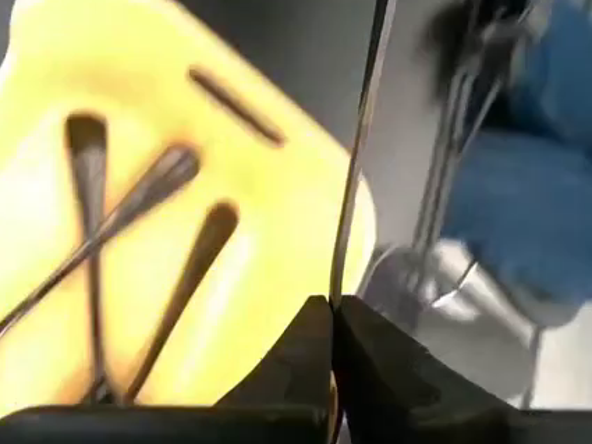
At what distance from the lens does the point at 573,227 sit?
0.64 m

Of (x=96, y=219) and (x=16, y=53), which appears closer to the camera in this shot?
(x=16, y=53)

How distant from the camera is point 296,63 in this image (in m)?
0.27

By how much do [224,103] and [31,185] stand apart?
0.09 m

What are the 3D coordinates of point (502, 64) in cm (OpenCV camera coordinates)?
(15.0, -11.5, 33.3)

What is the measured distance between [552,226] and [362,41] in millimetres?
474

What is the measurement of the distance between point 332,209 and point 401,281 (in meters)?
0.14

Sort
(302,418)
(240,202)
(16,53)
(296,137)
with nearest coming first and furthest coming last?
(302,418), (16,53), (296,137), (240,202)

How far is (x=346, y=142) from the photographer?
293 mm

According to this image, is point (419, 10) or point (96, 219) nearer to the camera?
point (96, 219)

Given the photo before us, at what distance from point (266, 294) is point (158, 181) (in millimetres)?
78

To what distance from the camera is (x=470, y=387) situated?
63mm

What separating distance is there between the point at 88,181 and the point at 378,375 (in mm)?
170

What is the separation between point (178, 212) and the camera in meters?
0.23

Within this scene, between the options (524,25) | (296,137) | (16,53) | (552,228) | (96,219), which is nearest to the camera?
(16,53)

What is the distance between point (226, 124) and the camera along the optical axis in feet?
0.60

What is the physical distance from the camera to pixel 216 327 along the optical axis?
0.765ft

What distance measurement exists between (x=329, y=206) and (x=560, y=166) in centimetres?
56.2

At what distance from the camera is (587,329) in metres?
1.53

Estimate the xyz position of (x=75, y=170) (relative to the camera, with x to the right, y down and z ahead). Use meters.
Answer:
(-0.096, -0.022, 0.195)

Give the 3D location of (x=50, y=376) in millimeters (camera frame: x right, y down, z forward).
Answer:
(-106, 67, 189)

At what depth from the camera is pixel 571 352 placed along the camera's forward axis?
1480mm

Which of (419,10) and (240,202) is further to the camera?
(419,10)
